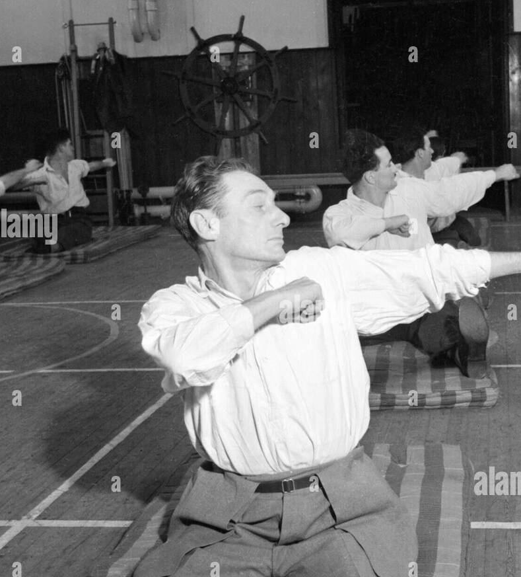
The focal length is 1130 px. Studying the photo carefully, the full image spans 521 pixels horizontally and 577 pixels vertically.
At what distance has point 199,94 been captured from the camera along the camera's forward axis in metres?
11.2

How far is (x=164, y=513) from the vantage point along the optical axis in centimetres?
302

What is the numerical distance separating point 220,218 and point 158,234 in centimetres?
786

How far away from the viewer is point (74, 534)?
3265mm

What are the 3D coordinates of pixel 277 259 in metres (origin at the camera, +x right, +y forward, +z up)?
(0.04, 2.52, 0.06)

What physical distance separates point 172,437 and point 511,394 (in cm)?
135

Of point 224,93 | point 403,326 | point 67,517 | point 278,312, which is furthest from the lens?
point 224,93

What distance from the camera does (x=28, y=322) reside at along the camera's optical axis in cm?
652

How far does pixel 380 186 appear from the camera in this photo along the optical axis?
491cm

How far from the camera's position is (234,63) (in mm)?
9996

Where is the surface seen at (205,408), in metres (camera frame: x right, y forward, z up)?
(-0.12, 2.49, -0.26)

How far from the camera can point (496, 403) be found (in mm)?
4281

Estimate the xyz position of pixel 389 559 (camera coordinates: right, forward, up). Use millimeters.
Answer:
(281, 2428, -588)

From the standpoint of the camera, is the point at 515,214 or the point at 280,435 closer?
the point at 280,435

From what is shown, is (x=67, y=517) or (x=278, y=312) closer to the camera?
(x=278, y=312)

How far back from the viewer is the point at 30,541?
323 cm

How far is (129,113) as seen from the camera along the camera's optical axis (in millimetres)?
10821

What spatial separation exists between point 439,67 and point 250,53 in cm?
206

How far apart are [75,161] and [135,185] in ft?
4.84

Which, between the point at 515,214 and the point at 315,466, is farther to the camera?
the point at 515,214

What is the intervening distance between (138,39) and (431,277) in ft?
29.5

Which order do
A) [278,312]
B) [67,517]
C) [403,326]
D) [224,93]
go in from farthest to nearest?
[224,93] → [403,326] → [67,517] → [278,312]

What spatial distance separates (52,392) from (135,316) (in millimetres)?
1612
